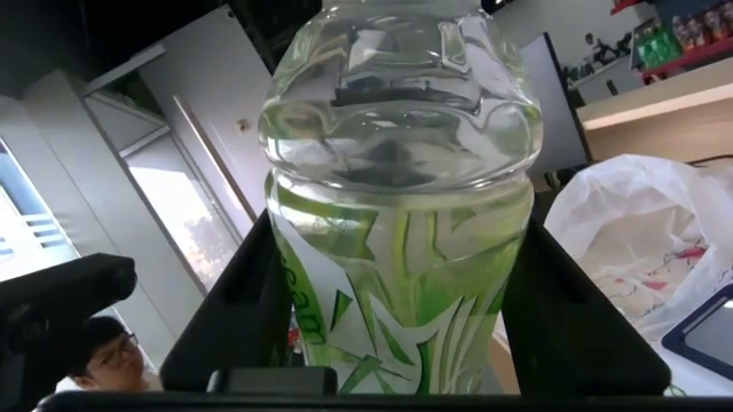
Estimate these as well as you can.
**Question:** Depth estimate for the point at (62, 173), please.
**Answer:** 2.7 metres

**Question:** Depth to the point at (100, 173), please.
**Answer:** 2.7 metres

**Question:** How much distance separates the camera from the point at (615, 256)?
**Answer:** 0.6 metres

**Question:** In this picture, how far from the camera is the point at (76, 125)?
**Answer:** 2.7 metres

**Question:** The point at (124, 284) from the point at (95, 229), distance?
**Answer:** 3.1 metres

